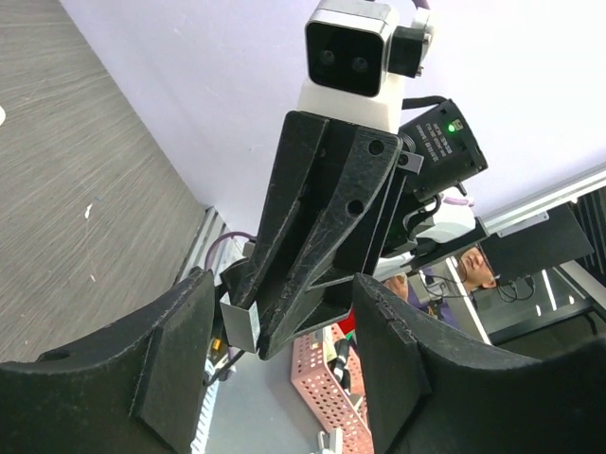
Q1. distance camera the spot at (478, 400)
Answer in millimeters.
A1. 53 millimeters

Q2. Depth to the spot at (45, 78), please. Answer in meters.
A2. 0.509 meters

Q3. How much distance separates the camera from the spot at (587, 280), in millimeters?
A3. 3969 millimeters

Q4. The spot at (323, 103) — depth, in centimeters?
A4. 23.1 centimeters

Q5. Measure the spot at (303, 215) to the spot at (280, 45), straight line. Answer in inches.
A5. 22.3 inches

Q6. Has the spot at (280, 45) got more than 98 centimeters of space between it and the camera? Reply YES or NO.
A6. NO

